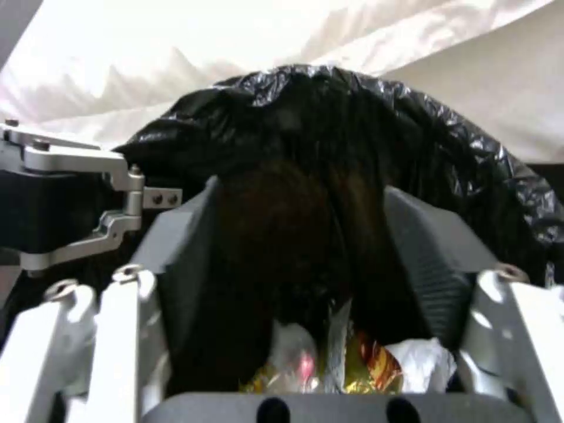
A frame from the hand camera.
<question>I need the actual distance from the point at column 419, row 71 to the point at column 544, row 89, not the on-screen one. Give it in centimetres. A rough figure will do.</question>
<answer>Estimated: 18 cm.</answer>
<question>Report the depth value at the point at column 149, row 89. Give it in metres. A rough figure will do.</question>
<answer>Estimated at 0.32 m.</answer>
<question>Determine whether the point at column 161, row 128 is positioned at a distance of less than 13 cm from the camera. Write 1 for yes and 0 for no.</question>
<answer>0</answer>
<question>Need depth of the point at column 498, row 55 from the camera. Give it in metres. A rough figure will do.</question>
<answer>It's about 0.34 m away.</answer>
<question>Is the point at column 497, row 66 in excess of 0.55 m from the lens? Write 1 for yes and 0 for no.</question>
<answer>0</answer>
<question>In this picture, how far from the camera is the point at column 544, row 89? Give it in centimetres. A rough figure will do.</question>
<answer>Maybe 36 cm.</answer>
